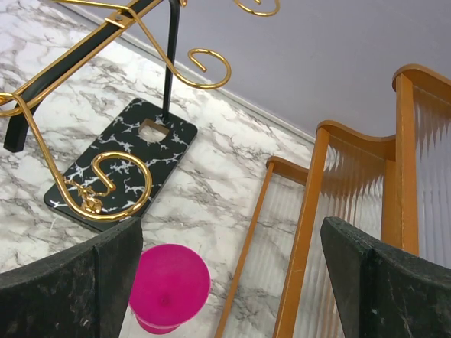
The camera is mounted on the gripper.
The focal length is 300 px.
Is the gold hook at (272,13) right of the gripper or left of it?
right
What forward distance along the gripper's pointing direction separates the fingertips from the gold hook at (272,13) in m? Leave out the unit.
0.312
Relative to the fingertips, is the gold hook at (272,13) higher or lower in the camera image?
higher
